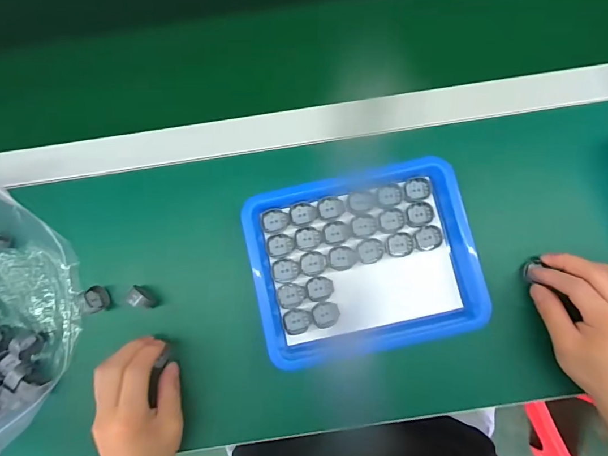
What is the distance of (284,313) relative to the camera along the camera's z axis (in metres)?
0.397

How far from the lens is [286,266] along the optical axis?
400 millimetres

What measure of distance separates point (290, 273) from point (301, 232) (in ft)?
0.144

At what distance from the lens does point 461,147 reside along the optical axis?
585mm

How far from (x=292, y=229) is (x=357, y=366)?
15.8cm

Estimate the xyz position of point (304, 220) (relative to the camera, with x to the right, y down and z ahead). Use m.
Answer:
(0.000, -0.007, 0.406)

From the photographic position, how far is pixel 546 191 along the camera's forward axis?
521 mm

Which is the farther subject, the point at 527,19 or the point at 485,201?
the point at 527,19

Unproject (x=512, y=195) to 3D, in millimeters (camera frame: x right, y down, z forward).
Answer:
(294, -46, 552)

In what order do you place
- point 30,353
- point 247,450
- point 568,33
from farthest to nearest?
point 568,33
point 247,450
point 30,353

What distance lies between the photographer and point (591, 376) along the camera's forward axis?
13.74 inches

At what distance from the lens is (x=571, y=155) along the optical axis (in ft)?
1.625

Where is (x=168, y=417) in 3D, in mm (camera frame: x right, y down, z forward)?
(-123, 172, 357)

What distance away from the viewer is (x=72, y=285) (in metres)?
0.412

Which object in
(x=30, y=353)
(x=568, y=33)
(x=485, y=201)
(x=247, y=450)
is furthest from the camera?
(x=568, y=33)

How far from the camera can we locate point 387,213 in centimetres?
40.5

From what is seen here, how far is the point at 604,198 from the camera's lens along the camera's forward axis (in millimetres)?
473

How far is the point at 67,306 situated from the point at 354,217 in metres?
0.313

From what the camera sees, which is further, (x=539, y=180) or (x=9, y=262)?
(x=539, y=180)

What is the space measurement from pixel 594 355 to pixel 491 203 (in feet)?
0.900

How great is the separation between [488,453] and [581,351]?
24.7cm

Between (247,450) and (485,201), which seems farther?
(485,201)

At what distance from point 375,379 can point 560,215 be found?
1.079 feet
